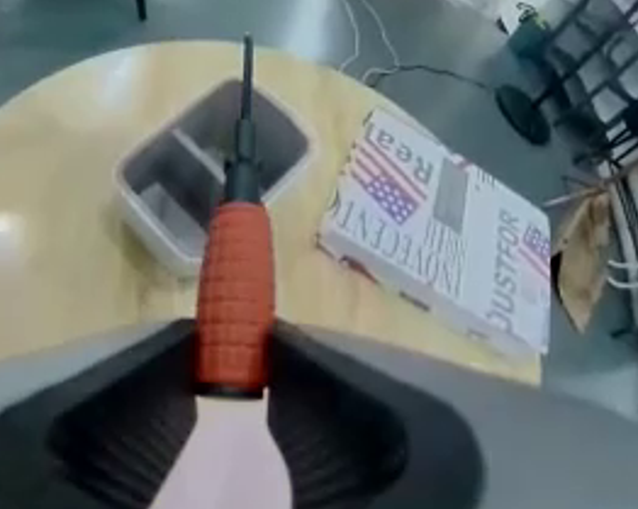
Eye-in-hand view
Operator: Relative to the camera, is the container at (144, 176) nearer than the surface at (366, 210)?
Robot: Yes
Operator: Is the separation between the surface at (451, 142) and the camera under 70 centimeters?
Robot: No
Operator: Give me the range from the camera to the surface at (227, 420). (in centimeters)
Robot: The camera is 25.7 centimeters from the surface at (227, 420).
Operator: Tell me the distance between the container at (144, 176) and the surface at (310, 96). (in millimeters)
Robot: My estimate is 229 millimeters.
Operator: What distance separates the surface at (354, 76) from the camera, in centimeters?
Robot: Its depth is about 154.3 centimeters.
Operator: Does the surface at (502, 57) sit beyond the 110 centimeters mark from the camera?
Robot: Yes
